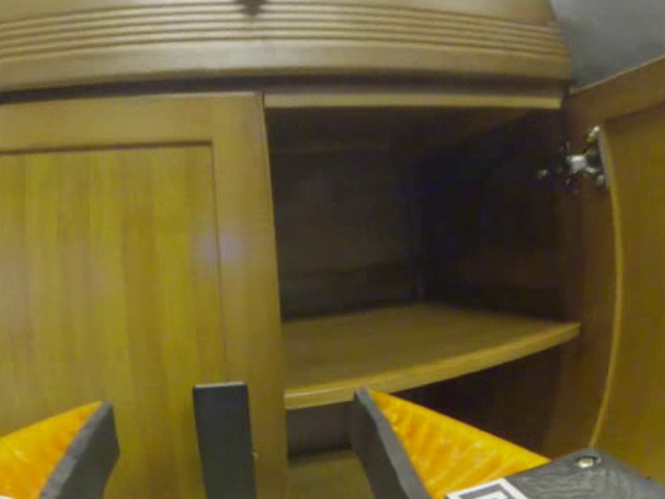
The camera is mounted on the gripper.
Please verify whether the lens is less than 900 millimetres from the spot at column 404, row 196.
Yes.
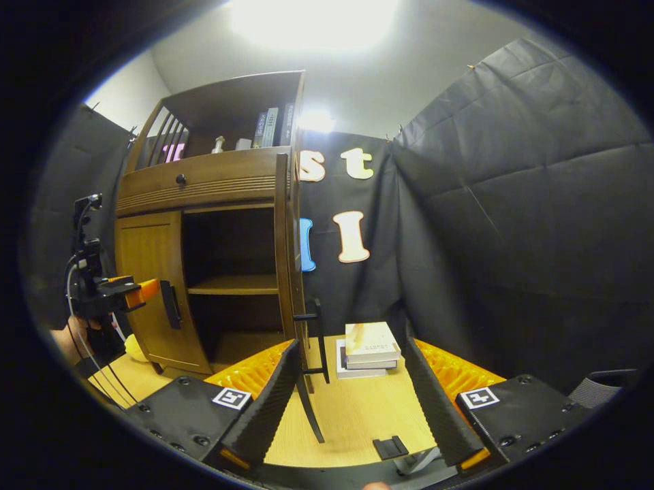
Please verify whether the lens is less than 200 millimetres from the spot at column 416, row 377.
Yes.
